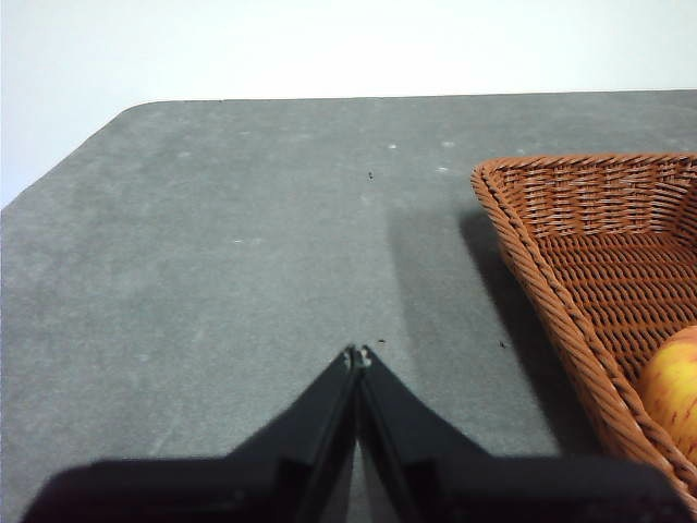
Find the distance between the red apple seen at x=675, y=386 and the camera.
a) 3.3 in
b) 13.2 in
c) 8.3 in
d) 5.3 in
c)
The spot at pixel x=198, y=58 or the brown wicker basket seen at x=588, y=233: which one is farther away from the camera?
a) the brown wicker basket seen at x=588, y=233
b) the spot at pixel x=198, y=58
b)
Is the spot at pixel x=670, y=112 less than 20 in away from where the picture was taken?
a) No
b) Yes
a)
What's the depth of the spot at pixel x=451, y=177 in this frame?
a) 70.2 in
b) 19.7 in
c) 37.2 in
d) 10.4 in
b)
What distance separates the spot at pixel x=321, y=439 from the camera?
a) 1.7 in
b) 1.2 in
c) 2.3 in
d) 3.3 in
d)
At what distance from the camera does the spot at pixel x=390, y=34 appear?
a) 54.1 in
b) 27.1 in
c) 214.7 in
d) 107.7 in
b)
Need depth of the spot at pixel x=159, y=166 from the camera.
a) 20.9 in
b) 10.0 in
a)
